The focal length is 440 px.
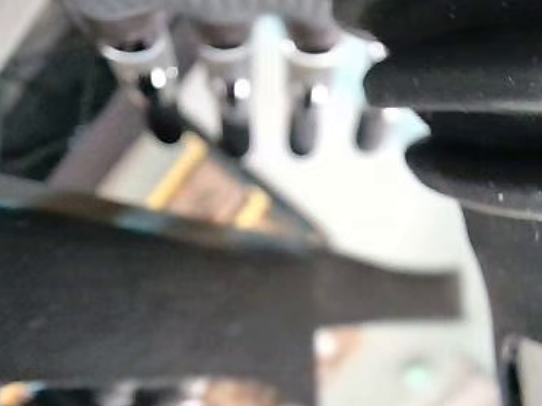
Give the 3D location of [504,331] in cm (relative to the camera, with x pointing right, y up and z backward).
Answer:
(4.6, -2.5, -8.7)

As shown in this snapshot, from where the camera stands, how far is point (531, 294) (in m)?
0.076

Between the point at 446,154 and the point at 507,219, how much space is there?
0.015m

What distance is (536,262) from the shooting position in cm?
7.3

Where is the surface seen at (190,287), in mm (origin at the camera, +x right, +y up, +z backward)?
(-29, -31, -158)

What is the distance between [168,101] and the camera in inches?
5.85

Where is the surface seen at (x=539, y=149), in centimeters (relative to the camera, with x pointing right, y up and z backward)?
(3.7, 0.7, -6.4)

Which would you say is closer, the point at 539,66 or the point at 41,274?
the point at 539,66

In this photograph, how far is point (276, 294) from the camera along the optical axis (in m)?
0.179

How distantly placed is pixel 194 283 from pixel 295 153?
0.061 m

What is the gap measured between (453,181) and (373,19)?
0.028m

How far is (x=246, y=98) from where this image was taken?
0.495ft

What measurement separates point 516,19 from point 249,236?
0.456ft

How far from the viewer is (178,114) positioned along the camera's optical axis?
15.9cm

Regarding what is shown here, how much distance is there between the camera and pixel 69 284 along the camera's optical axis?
5.32 inches

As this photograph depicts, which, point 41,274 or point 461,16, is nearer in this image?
point 461,16

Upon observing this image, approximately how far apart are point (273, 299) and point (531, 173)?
128 millimetres

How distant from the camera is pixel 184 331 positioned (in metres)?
0.156

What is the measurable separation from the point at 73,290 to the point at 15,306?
1.7 cm

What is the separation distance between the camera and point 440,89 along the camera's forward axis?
0.198ft
